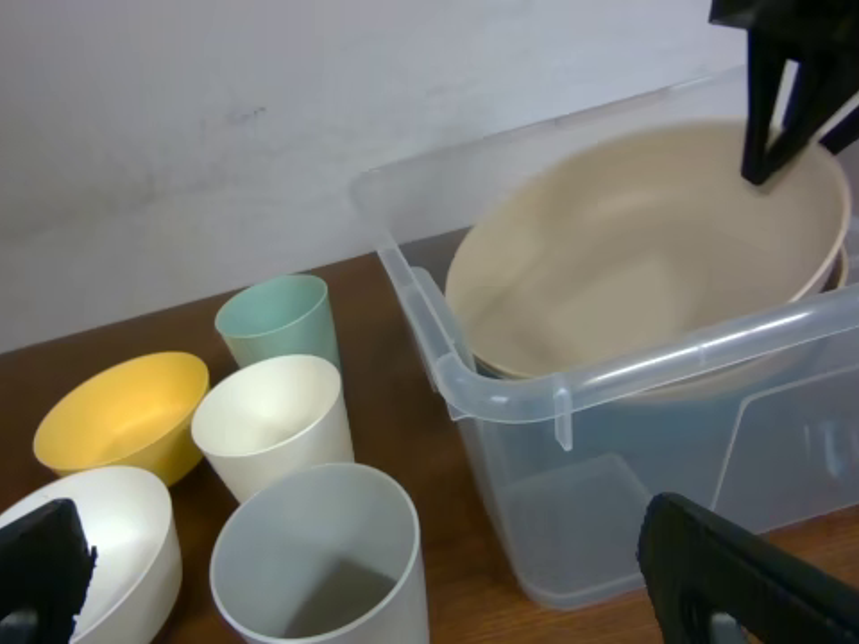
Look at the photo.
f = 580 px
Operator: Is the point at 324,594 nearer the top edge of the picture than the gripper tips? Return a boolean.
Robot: False.
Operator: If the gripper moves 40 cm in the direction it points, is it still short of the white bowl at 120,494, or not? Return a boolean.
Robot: false
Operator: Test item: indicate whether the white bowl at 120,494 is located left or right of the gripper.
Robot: That's left.
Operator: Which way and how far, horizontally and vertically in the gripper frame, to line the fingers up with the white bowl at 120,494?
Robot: The alignment correction needed for the white bowl at 120,494 in the tool frame is 14.1 cm to the left and 15.8 cm down.
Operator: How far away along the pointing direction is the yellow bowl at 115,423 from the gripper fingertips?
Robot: I'd say 28.2 cm.
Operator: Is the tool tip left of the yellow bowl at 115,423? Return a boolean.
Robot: false
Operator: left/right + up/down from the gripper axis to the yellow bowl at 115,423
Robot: It's 19.0 cm to the left and 18.3 cm down in the gripper's frame.
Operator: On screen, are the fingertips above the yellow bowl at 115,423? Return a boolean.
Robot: False.
